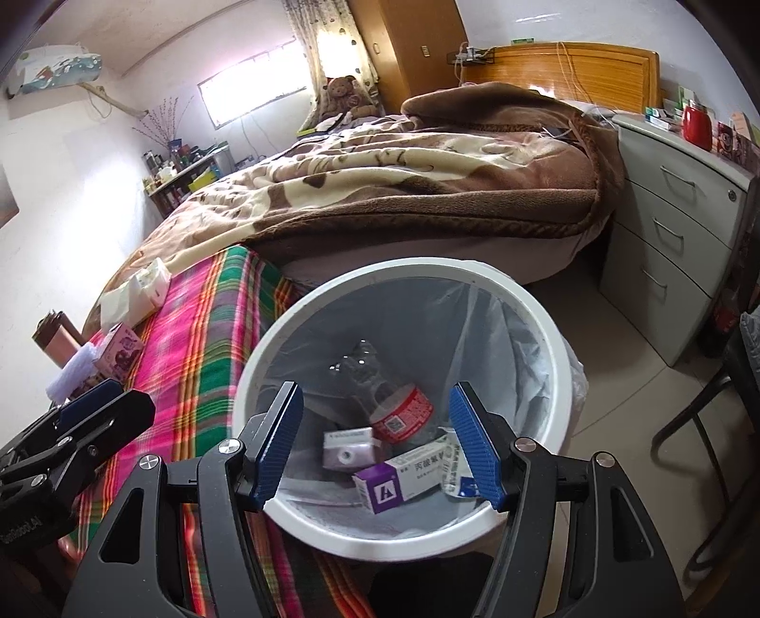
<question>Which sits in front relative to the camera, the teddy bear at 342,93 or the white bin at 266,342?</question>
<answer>white bin</answer>
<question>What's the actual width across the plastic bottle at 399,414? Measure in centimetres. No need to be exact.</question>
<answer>5</answer>
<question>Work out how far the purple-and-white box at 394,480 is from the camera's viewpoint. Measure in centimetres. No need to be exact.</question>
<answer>22</answer>
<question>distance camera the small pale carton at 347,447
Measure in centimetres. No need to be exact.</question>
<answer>25</answer>
